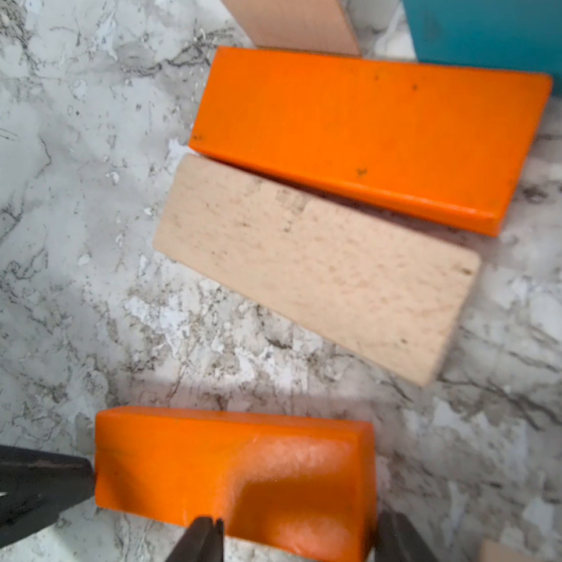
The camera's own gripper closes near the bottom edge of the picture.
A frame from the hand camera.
**Compute the distance along the gripper's forward axis from the finger tips to the orange wooden bar at [411, 138]. Answer in a sentence.**
Along the gripper's pointing direction, the orange wooden bar at [411, 138] lies ahead of the fingertips by 3.0 cm.

**Compute the distance along the gripper's forward axis from the finger tips to the small tan wooden block at [368, 281]. Answer in a sentence.**
Along the gripper's pointing direction, the small tan wooden block at [368, 281] lies ahead of the fingertips by 1.9 cm.

**L/R offset to the small tan wooden block at [368, 281] from the tips? Answer in a sentence.**
The side-to-side move that centers the gripper on the small tan wooden block at [368, 281] is 1.8 cm to the right.

